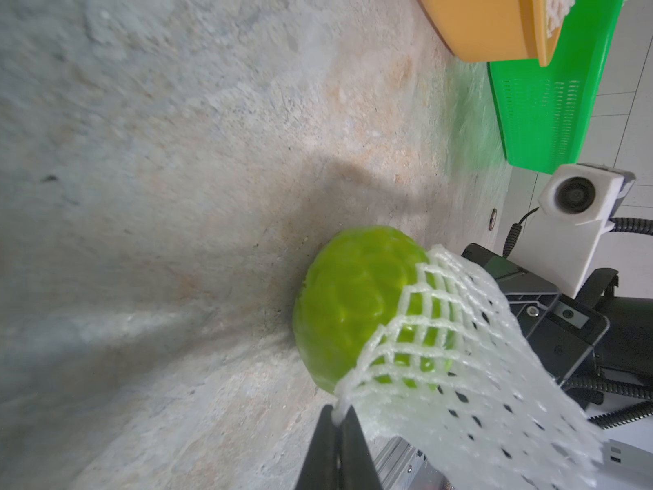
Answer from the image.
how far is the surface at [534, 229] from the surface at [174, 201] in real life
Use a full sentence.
As the crow flies, the surface at [174, 201] to the surface at [534, 229] is 246 mm.
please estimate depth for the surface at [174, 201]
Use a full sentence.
The surface at [174, 201] lies at roughly 84 mm from the camera.
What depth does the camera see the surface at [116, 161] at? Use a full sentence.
The z-distance from the camera to the surface at [116, 161] is 72 mm.
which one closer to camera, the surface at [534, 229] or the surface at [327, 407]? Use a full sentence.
Weighing the surface at [534, 229] against the surface at [327, 407] for camera distance, the nearer is the surface at [327, 407].
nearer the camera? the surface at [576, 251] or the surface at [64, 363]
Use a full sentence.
Out of the surface at [576, 251] and the surface at [64, 363], closest to the camera is the surface at [64, 363].
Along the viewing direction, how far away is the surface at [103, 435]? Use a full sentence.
From where the picture was taken, the surface at [103, 435] is about 80 mm away.
